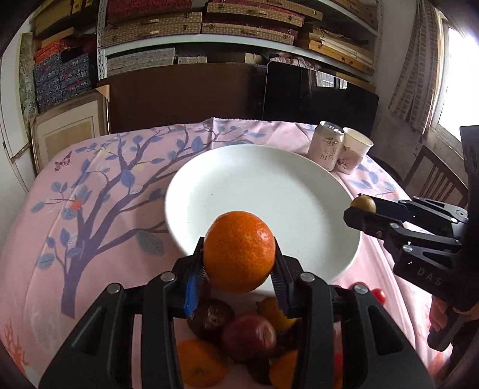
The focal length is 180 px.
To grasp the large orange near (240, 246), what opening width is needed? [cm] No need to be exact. 4 centimetres
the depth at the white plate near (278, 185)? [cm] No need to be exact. 29 centimetres
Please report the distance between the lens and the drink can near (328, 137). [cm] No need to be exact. 30 centimetres
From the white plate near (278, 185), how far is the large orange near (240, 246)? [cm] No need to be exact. 21 centimetres
